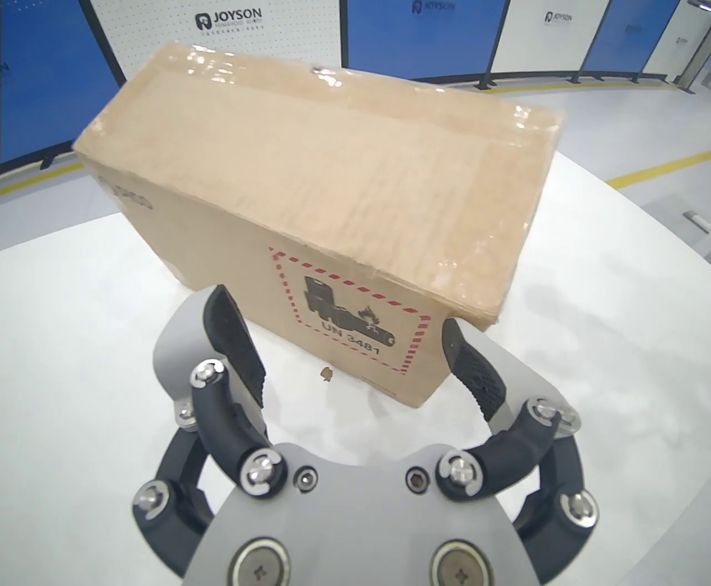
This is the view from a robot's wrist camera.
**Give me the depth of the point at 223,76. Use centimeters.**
17.9 centimeters.

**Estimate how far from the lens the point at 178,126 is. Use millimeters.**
166 millimeters.

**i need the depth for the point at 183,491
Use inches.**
2.7 inches.

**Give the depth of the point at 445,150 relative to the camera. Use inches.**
5.3 inches.

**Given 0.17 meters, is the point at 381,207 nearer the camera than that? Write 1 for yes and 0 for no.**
1

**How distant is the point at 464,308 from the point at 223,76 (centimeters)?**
22.4 centimeters.

